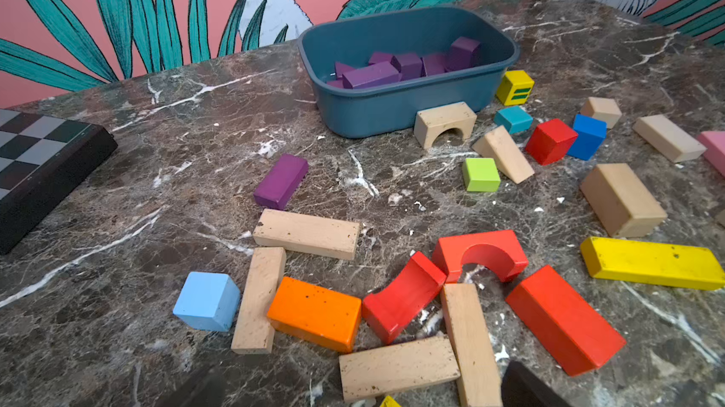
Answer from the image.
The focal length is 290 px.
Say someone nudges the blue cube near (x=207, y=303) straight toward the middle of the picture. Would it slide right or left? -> right
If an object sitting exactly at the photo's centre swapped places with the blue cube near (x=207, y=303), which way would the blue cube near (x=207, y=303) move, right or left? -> right
